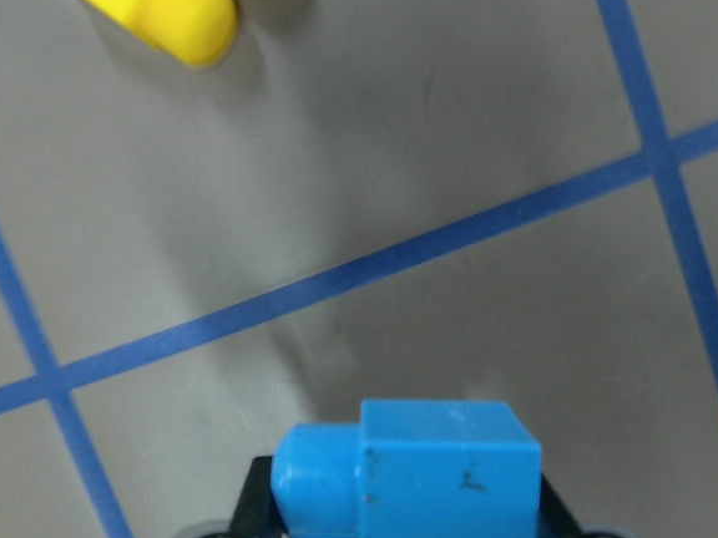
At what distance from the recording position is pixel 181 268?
21.4cm

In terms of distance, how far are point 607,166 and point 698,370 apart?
0.084 metres

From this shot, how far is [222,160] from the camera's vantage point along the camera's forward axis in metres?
0.210

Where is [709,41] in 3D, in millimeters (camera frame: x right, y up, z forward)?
(123, 80, 204)

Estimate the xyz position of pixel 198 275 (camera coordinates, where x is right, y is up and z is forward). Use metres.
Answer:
(-0.060, -0.003, 0.214)

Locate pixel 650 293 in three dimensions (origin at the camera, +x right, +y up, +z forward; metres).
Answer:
(0.107, -0.009, 0.213)

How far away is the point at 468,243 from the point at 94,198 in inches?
5.44

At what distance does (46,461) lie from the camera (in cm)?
22.2

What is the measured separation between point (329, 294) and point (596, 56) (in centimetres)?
12.7

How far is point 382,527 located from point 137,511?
14.6 centimetres

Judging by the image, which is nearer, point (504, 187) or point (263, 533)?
point (263, 533)

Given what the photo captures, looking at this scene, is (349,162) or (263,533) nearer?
(263,533)

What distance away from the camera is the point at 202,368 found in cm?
21.8

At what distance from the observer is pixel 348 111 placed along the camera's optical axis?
0.208 m

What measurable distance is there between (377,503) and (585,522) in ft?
0.469

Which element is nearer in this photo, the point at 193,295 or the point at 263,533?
the point at 263,533

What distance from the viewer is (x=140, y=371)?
0.716ft

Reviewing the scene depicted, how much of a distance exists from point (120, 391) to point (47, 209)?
0.073m

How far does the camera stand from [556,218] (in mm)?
211

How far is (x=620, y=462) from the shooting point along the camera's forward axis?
0.220 m

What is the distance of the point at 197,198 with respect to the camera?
0.694 ft
